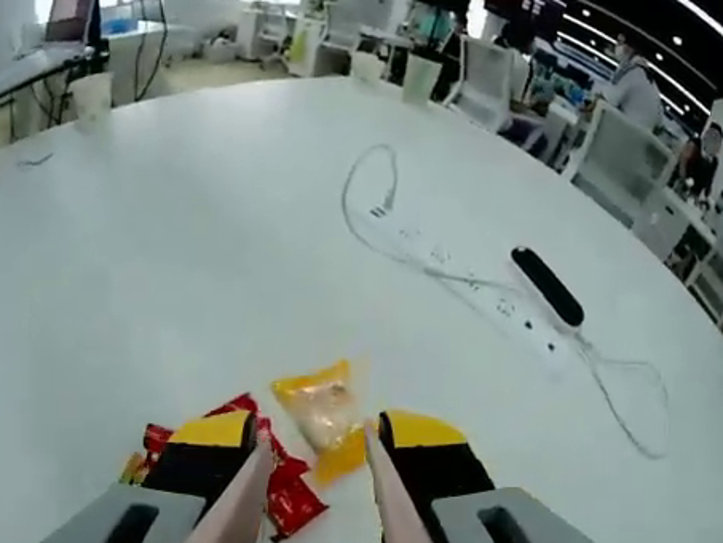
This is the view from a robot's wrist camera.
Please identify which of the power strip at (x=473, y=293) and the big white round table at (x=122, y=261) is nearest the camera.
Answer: The big white round table, by the look of it.
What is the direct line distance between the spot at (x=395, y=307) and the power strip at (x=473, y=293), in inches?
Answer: Approximately 3.4 inches.
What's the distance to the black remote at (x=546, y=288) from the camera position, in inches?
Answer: 13.0 inches.
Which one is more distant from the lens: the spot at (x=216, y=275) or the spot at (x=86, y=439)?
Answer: The spot at (x=216, y=275) is farther.
